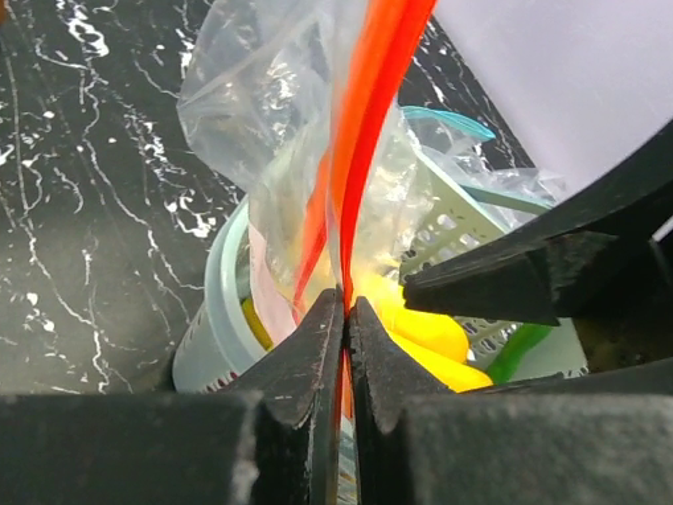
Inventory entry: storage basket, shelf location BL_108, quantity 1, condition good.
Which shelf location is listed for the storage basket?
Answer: The storage basket is listed at shelf location BL_108.
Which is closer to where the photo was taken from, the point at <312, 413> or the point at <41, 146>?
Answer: The point at <312, 413>.
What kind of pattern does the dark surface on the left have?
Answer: White marble-like veins
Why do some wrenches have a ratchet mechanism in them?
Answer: A ratchet lets you keep turning a fastener by swinging the handle back and forth without lifting the wrench off.
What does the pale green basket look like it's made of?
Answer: It looks like it's made of molded plastic.
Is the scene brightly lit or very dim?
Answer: Brightly lit
